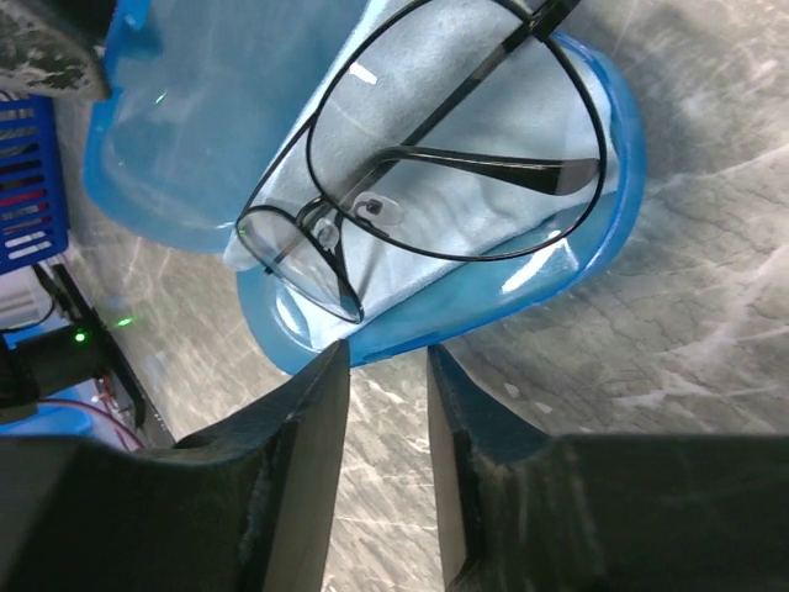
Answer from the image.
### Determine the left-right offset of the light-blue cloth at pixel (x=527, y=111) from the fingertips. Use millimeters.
right 31

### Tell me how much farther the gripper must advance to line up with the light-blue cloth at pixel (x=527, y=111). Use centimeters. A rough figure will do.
1

